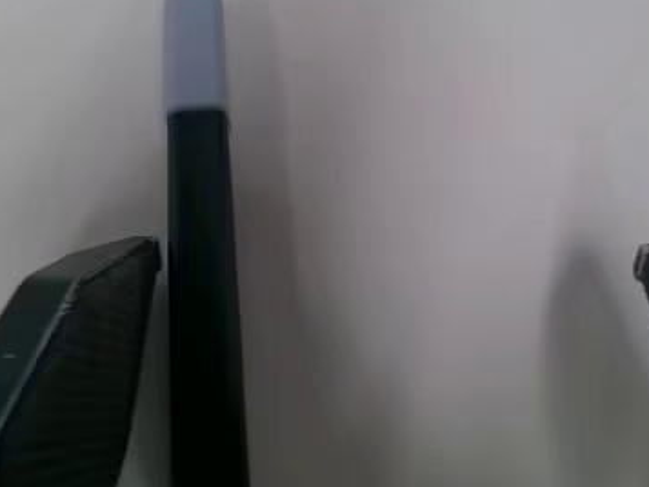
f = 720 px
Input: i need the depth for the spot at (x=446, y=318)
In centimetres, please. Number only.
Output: 11.1
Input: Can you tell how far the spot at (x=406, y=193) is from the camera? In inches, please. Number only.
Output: 4.8
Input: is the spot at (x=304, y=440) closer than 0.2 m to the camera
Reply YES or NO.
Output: YES
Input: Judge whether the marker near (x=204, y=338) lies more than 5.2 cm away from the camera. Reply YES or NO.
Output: YES
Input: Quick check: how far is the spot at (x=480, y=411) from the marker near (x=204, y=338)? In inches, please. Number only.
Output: 1.7
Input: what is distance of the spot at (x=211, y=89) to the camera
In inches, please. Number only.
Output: 4.3
